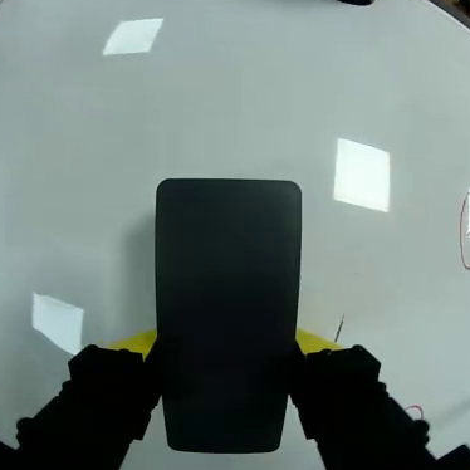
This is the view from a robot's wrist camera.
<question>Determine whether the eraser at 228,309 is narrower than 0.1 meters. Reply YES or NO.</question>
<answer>YES</answer>
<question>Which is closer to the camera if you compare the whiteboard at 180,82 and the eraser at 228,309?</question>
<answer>eraser</answer>
